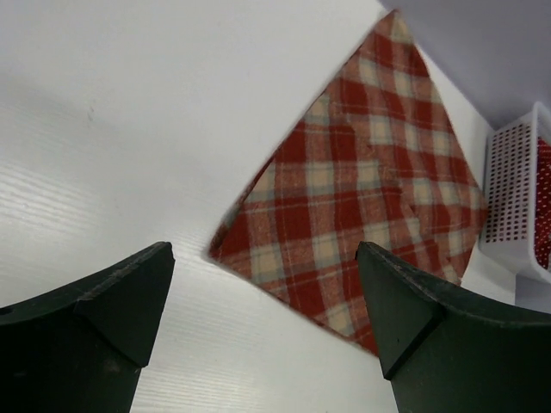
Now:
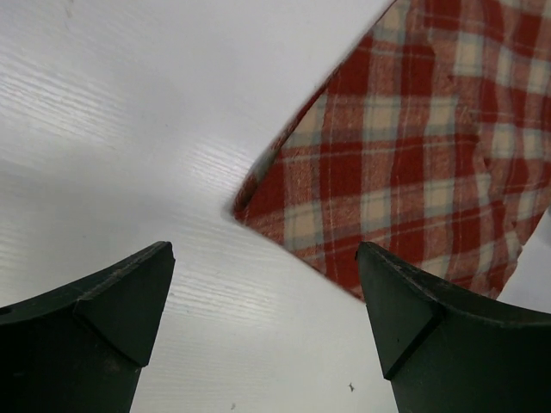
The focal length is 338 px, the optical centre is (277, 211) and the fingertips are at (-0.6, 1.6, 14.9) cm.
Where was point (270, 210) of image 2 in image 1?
[238, 250]
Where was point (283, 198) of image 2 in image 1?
[248, 241]
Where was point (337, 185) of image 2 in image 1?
[291, 230]
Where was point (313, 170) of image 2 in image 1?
[271, 220]
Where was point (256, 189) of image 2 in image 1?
[227, 233]
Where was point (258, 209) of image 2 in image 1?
[229, 249]
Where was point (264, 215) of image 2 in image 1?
[234, 254]
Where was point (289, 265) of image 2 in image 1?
[258, 296]
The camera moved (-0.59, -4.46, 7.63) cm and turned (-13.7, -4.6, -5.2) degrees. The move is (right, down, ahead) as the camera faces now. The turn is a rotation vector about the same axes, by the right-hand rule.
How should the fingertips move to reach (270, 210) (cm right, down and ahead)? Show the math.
Match in image 1: (238, 250)
Lens distortion: small
Corrected for the turn = (238, 250) rotated by (13.7, 4.6, 5.2) degrees = (266, 166)
Shift in y = 166 − 210 = -44 px
Pixels from centre = 166 − 211 = -45 px
Depth = (focal length × move down − pixels from centre × move ahead) ÷ shift = (338 × (-4.46) − (-45) × 7.63) ÷ (-44) = (-1507.48 − (-343.35)) ÷ (-44) = -1164.13 ÷ (-44) = 26.5 cm
Right of the camera = (x − centre x) × depth ÷ focal length = (270 − 277) × 26.5 ÷ 338 = -0.5 cm
Down from the camera = (y − centre y) × depth ÷ focal length = (210 − 211) × 26.5 ÷ 338 = -0.1 cm
Offset = (right, down, depth) − fingertips = (-0.5, -0.1, 26.5) − (-0.6, 1.6, 14.9) = (0.1, -1.7, 11.6) cm
Between the fingers? no
